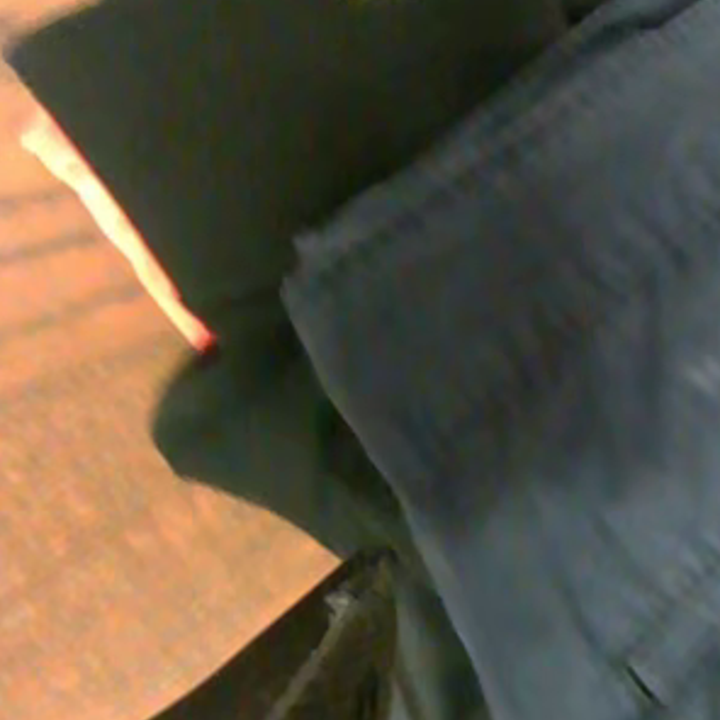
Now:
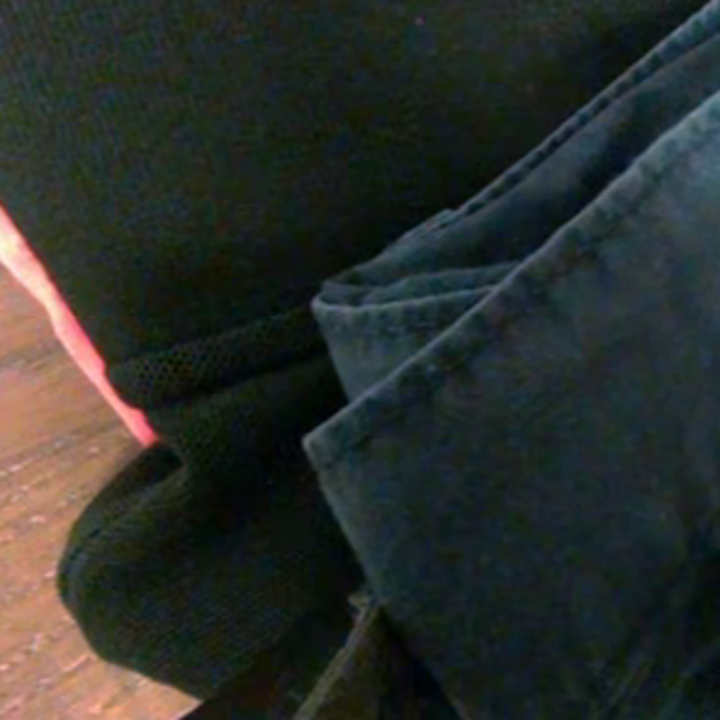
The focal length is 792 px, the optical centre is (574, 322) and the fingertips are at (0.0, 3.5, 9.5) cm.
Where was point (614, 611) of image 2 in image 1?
[461, 401]
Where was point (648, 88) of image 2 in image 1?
[503, 107]
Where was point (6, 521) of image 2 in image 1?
[114, 401]
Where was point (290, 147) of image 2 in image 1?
[288, 157]
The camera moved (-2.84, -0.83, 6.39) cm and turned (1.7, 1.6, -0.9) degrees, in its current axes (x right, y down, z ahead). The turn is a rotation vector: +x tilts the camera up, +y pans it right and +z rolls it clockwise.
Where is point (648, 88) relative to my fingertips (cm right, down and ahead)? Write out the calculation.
Match in image 1: (503, 107)
Lens distortion: small
Corrected for the turn = (503, 107) rotated by (-1.7, -1.6, 0.9) degrees = (484, 130)
Parallax in x = 484 − 648 = -164 px
Pixels from centre = 484 − 574 = -90 px
Depth = (focal length × move right − pixels from centre × move ahead) / parallax = (792 × (-2.84) − (-90) × 6.39) / (-164) = (-2249.28 − (-575.1)) / (-164) = -1674.18 / (-164) = 10.2 cm
Right of the camera = (x − centre x) × depth / focal length = (648 − 574) × 10.2 / 792 = 1.0 cm
Down from the camera = (y − centre y) × depth / focal length = (88 − 322) × 10.2 / 792 = -3.0 cm
From the fingertips = (right, down, depth) − fingertips = (1.0, -3.0, 10.2) − (0.0, 3.5, 9.5) = (1.0, -6.5, 0.7) cm
Would the fingertips close on that exact spot? no
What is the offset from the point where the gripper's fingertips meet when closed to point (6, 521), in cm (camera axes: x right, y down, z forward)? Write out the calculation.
Match in image 1: (114, 401)
Lens distortion: small
Corrected for the turn = (114, 401) rotated by (-1.7, -1.6, 0.9) degrees = (81, 419)
Parallax in y = 419 − 521 = -102 px
Pixels from centre = 419 − 322 = 97 px
Depth = (focal length × move down − pixels from centre × move ahead) / parallax = (792 × (-0.83) − 97 × 6.39) / (-102) = (-657.36 − 619.83) / (-102) = -1277.19 / (-102) = 12.5 cm
Right of the camera = (x − centre x) × depth / focal length = (6 − 574) × 12.5 / 792 = -9.0 cm
Down from the camera = (y − centre y) × depth / focal length = (521 − 322) × 12.5 / 792 = 3.1 cm
From the fingertips = (right, down, depth) − fingertips = (-9.0, 3.1, 12.5) − (0.0, 3.5, 9.5) = (-9.0, -0.4, 3.0) cm
Would the fingertips close on that exact spot? no
